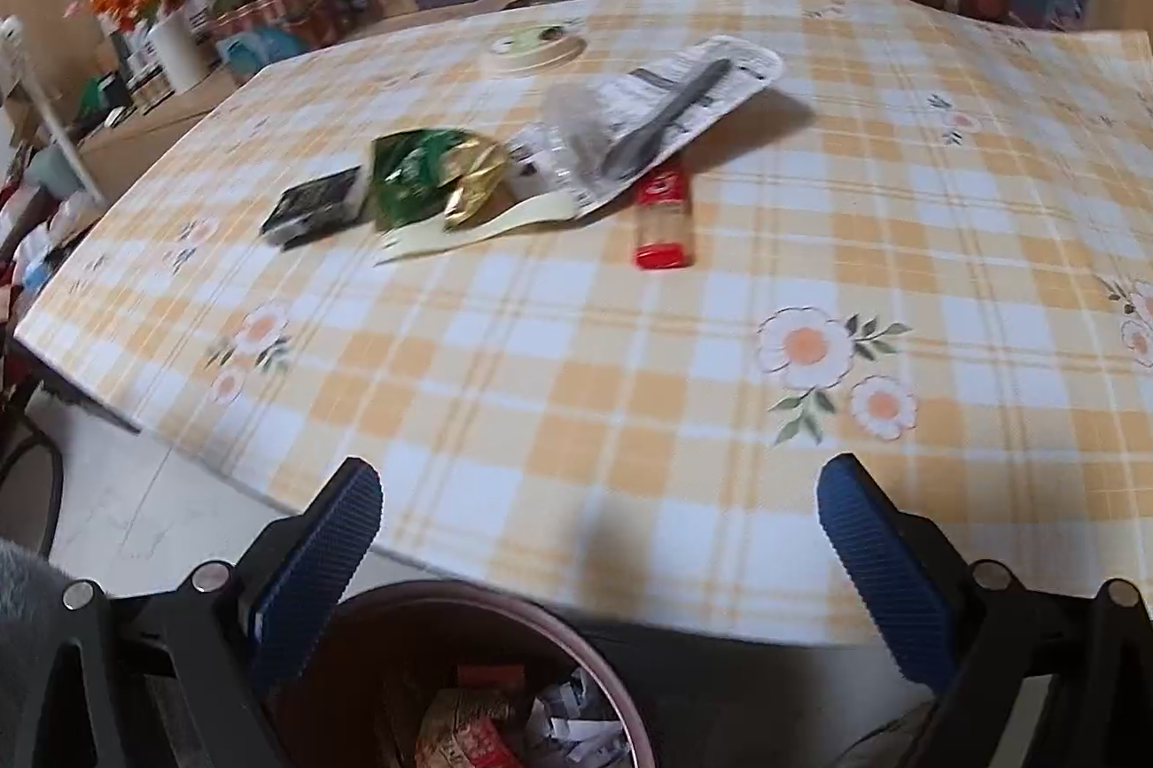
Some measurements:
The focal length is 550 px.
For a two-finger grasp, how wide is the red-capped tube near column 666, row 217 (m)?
0.026m.
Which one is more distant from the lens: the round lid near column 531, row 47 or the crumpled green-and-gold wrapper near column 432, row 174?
The round lid.
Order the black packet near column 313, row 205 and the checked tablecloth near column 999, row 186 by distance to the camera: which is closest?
The checked tablecloth.
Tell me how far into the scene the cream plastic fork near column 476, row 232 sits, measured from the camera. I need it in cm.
27.2cm.
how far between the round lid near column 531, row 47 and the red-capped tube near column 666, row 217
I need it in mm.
249mm.
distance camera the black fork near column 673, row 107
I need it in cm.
27.7cm.
